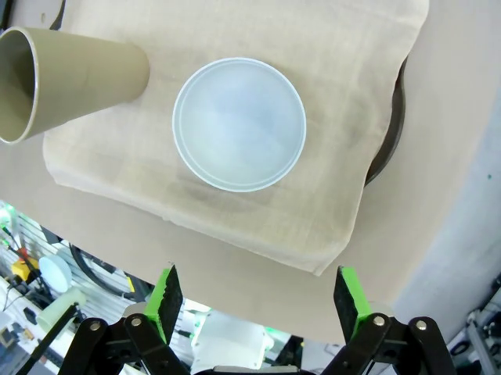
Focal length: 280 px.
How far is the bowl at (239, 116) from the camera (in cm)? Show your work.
True span ≈ 11.5 cm
Edges: (239, 58), (239, 191)
Apparent span = 191 − 58 = 133 px
Distance = focal length × true span ÷ apparent span = 280 × 11.5 ÷ 133 = 24.2 cm
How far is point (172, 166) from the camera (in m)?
0.306
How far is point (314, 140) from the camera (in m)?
0.270
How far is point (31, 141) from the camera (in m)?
0.354
